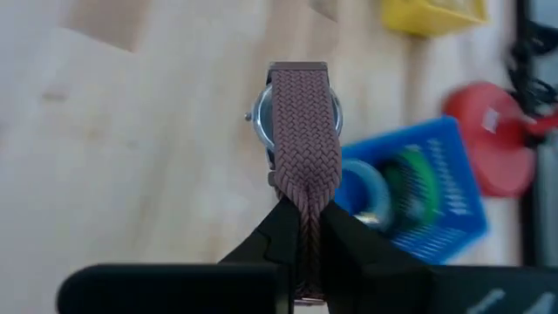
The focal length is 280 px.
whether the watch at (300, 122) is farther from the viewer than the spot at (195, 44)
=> Nope
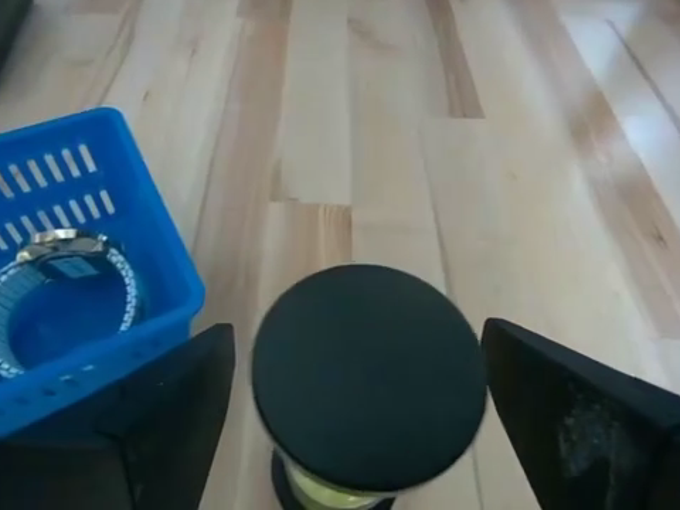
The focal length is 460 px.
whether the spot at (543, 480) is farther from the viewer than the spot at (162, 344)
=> Nope
